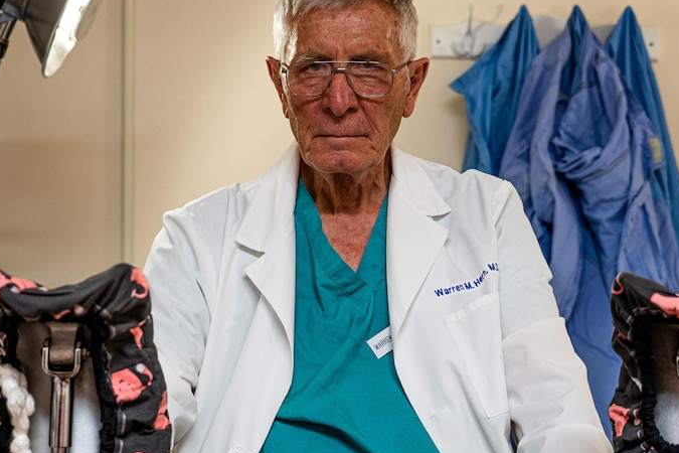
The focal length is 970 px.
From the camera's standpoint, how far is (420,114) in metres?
2.37

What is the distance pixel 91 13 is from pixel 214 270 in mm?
572

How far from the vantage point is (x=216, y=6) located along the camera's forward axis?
7.61 ft

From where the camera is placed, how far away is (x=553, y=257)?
215 centimetres

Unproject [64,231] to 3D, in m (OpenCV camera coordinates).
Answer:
(-0.65, 0.01, 2.30)

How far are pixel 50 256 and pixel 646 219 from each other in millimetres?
1379

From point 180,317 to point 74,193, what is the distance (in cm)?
102

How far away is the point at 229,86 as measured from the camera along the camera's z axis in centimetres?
233

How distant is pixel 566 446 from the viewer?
4.00ft

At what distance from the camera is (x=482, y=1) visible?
2.34m

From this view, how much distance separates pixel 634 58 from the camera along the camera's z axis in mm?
2302

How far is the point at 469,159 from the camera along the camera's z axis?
90.7 inches

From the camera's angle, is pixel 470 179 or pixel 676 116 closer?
pixel 470 179

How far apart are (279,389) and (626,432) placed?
52cm

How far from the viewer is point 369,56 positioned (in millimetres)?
1425

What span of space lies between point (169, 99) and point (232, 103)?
0.50ft

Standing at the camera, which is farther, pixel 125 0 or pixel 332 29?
pixel 125 0

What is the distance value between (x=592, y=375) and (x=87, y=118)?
51.6 inches

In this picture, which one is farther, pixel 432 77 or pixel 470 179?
pixel 432 77

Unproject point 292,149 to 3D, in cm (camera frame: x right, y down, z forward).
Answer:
(-8, -13, 158)

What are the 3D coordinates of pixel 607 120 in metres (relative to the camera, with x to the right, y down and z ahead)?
(0.61, -0.24, 2.22)
